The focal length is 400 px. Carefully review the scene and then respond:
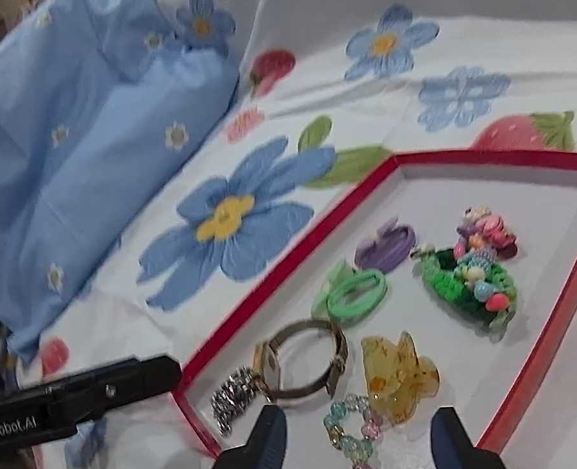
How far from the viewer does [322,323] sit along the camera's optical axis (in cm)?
25.6

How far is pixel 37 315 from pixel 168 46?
2.003ft

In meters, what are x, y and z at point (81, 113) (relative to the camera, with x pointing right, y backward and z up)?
(-0.457, -0.757, 0.281)

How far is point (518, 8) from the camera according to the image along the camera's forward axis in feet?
1.22

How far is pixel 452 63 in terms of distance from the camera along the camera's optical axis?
1.398 ft

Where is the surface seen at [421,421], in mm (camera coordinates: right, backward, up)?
(63, -167, -89)

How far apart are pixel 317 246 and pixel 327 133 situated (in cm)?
22.0

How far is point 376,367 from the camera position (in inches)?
7.10

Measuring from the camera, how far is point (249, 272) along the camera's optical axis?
366 millimetres

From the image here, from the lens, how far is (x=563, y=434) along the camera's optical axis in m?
0.12

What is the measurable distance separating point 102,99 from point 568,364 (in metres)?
0.91

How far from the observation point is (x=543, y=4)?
350mm

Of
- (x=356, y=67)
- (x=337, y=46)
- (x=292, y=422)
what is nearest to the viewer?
(x=292, y=422)

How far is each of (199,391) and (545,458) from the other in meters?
0.23

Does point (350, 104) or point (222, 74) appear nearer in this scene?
point (350, 104)

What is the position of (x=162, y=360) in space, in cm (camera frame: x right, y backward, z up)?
(-6.3, -17.9, -5.8)

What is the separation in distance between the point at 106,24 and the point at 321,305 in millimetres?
871

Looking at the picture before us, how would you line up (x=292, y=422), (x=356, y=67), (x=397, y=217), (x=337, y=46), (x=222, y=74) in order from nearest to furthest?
(x=292, y=422) < (x=397, y=217) < (x=356, y=67) < (x=337, y=46) < (x=222, y=74)

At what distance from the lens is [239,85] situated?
75.2cm

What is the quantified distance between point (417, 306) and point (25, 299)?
0.69 metres

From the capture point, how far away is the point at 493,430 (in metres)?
0.12

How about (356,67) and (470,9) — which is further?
(356,67)
